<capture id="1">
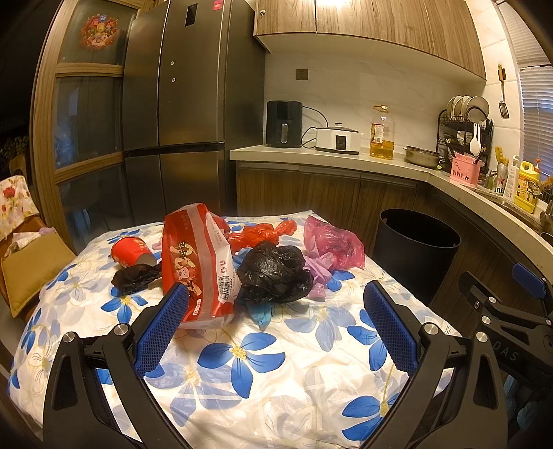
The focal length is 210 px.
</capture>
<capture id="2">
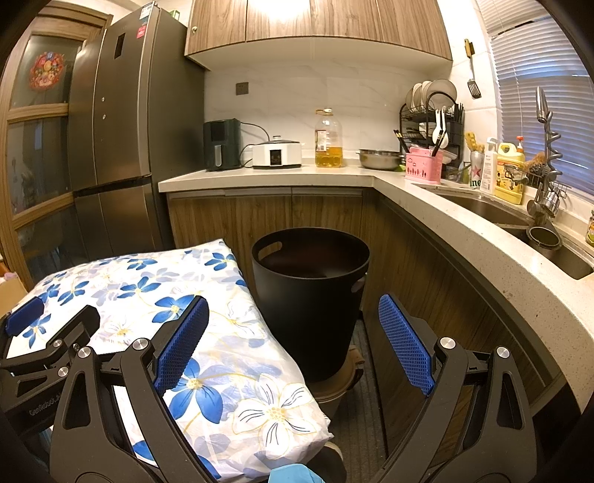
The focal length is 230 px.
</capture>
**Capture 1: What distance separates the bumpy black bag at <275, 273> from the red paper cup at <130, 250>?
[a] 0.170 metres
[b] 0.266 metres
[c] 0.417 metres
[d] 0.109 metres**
[b]

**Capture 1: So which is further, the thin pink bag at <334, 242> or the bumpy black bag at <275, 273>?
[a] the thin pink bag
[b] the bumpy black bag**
[a]

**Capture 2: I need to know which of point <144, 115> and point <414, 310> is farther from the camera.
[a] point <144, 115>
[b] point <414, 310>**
[a]

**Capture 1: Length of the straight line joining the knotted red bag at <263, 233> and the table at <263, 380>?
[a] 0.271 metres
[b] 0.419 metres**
[a]

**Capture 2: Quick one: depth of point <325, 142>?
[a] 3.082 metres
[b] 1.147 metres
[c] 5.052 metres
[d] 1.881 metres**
[b]

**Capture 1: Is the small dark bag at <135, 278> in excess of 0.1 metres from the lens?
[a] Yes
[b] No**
[a]

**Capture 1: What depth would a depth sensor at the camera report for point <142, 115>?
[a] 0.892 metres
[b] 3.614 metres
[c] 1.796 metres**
[a]

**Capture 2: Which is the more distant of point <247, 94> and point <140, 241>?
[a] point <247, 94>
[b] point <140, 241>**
[a]

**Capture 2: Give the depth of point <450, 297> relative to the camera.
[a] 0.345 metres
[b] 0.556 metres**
[a]

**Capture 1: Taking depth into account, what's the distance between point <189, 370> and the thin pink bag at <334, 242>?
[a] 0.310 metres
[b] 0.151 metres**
[a]

